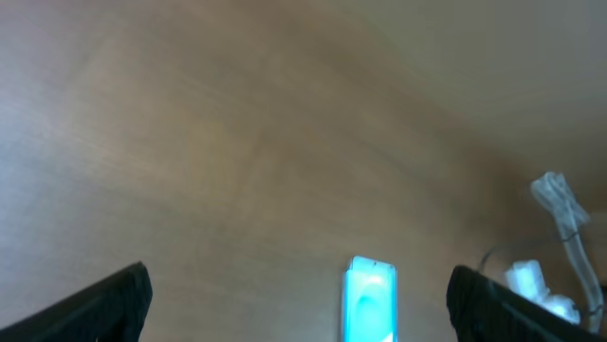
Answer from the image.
depth at the spot at pixel (393, 139) (millimetres) ... 461
the spot at pixel (323, 82) range from camera (millimetres) ... 416
the spot at pixel (205, 38) depth estimate (millimetres) ... 331
the spot at pixel (219, 273) camera depth (millimetres) ... 259
the spot at pixel (403, 195) minus the spot at pixel (318, 186) depth (millimetres) ... 81
